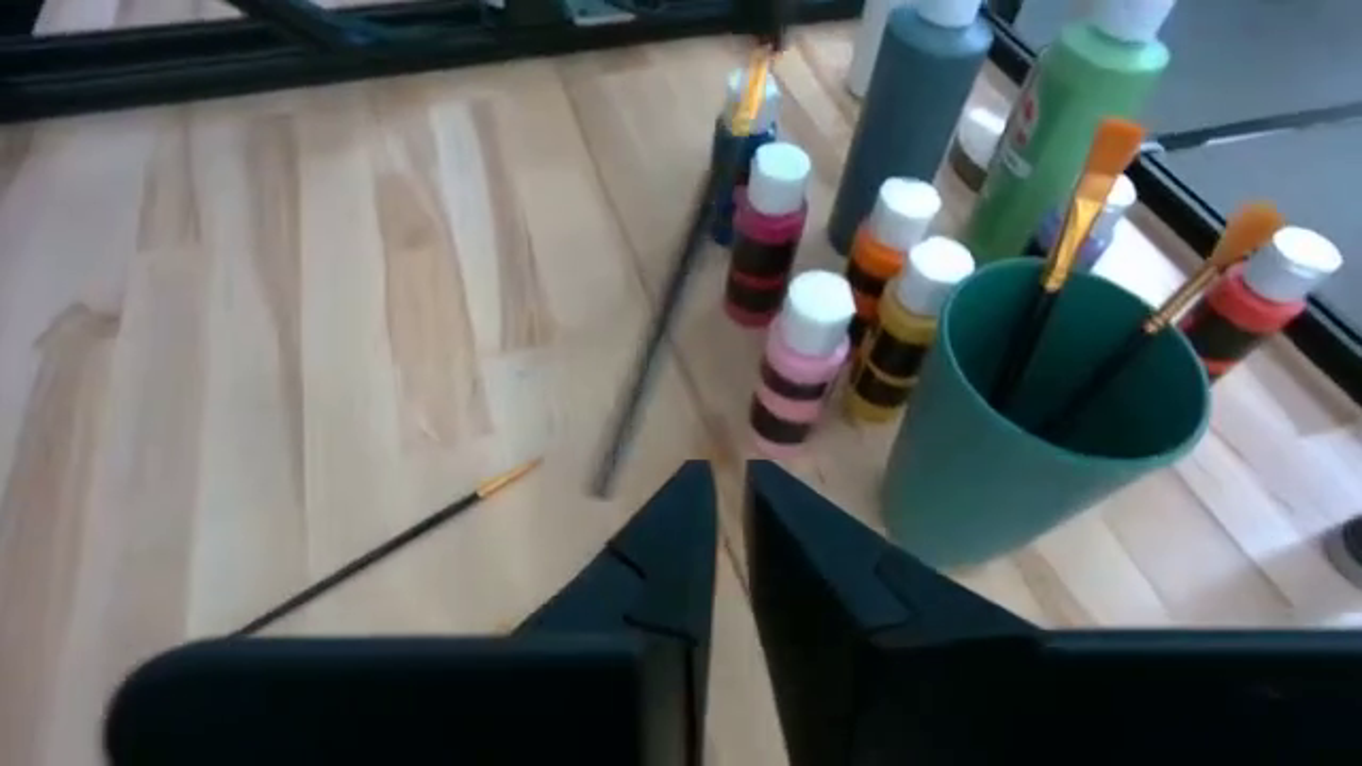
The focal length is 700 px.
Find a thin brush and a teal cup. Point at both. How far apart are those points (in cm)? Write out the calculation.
Thin brush: pixel (1118, 137), depth ≈ 22.0 cm
Teal cup: pixel (986, 486), depth ≈ 23.6 cm
Offset across the image ≈ 12.0 cm
Depth offset = 23.6 - 22.0 = 1.6 cm
Distance = sqrt(offset across the image^2 + depth offset^2) = sqrt(12.0^2 + 1.6^2) = 12.1 cm
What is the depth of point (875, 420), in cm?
34.8
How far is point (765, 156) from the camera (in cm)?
31.6
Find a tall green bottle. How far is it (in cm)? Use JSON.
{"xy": [1099, 67], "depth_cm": 31.3}
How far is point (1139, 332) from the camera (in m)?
0.237
